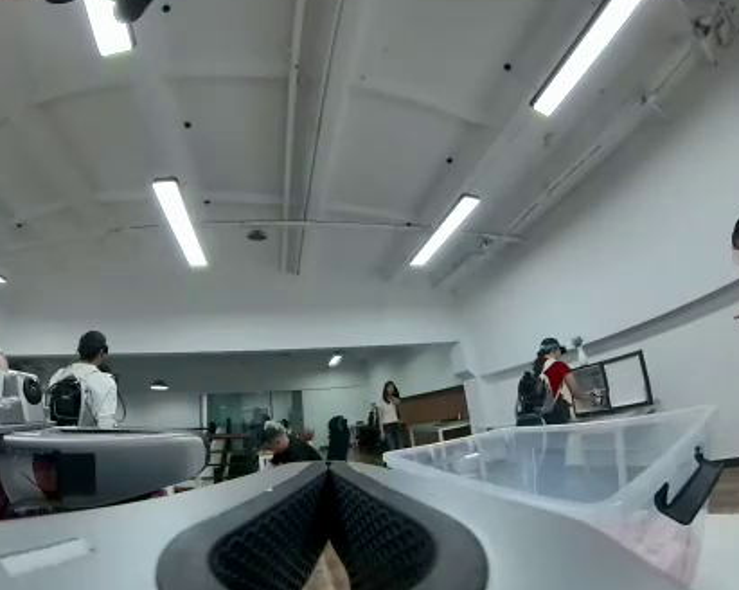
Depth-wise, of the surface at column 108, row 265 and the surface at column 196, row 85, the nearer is the surface at column 196, row 85.
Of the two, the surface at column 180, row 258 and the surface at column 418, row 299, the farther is the surface at column 418, row 299.
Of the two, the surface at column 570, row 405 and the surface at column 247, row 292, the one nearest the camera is the surface at column 570, row 405.
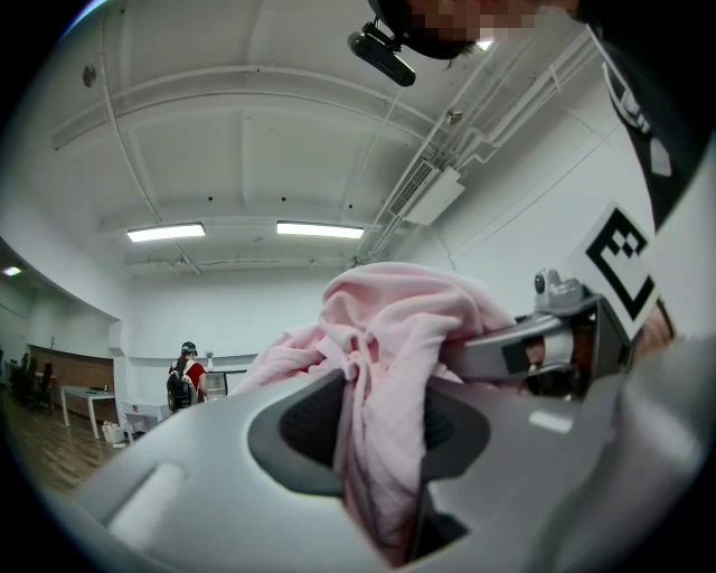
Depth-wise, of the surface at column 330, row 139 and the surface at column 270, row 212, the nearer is the surface at column 330, row 139.
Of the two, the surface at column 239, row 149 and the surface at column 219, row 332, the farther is the surface at column 219, row 332.
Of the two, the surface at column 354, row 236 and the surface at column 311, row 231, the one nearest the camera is the surface at column 311, row 231.
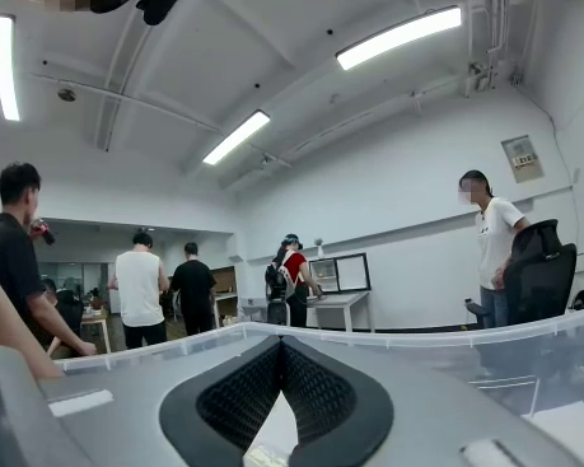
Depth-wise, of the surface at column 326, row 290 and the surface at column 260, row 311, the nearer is the surface at column 326, row 290.
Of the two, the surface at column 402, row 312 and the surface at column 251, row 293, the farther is the surface at column 251, row 293.
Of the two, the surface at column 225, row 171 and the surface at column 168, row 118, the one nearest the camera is the surface at column 168, row 118.
